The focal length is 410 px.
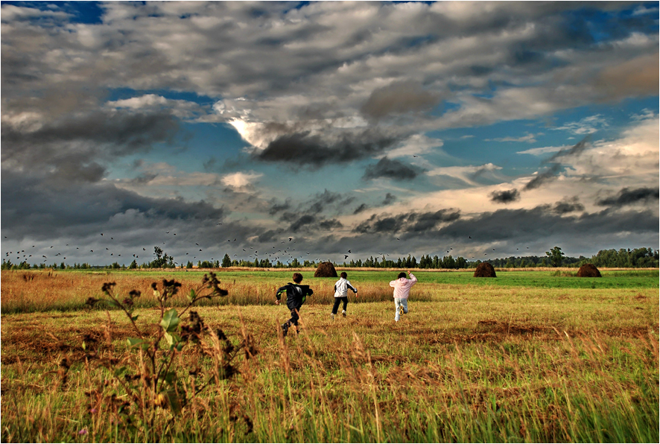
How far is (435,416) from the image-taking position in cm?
519

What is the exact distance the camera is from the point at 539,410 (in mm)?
5406

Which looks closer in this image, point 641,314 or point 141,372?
point 141,372

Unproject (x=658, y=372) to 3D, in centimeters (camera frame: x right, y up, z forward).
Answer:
(617, -282, 774)

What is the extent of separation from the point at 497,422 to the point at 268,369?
4.07m

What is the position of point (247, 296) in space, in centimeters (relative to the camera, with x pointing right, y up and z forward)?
(-502, -452, 2516)

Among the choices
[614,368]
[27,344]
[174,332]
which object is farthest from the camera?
[27,344]

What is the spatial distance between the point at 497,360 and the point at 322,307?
1480cm

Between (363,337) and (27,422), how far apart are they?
8.71 metres

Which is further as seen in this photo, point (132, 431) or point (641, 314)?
point (641, 314)

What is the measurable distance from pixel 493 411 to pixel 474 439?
0.81m

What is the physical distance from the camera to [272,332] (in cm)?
1346

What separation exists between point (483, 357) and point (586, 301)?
74.4 feet

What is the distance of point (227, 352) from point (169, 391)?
27.3 inches

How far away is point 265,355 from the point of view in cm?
960

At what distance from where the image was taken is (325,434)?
15.3ft

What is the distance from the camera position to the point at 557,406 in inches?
205

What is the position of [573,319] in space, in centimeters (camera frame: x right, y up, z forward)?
(1048, -419, 1778)

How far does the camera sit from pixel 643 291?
1438 inches

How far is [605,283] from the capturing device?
49094 millimetres

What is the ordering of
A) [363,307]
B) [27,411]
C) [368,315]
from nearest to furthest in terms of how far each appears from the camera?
[27,411] → [368,315] → [363,307]

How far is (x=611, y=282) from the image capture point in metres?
50.8

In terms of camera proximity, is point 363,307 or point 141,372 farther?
point 363,307
